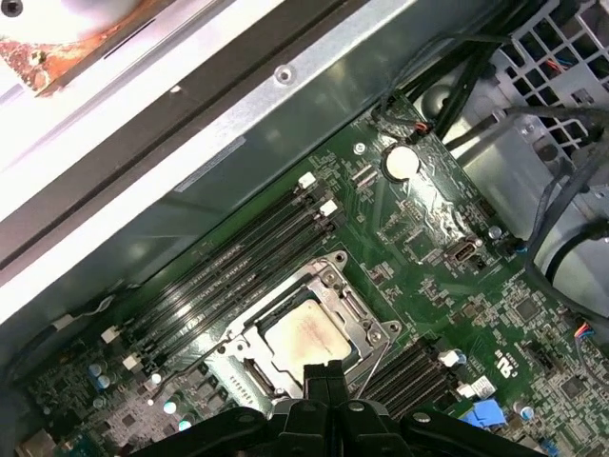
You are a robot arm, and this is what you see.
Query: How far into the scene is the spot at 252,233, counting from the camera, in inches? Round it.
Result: I'd say 9 in.
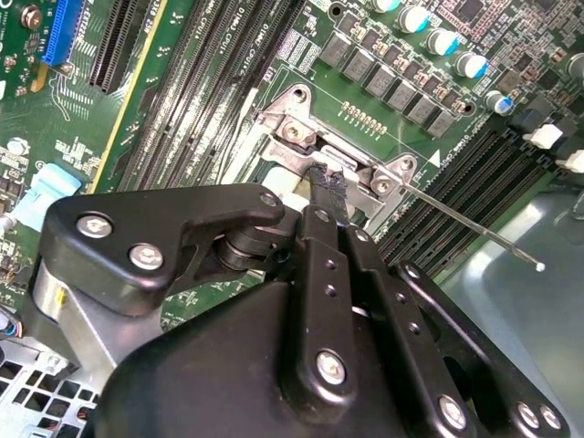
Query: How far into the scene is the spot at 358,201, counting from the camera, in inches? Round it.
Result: I'd say 6 in.
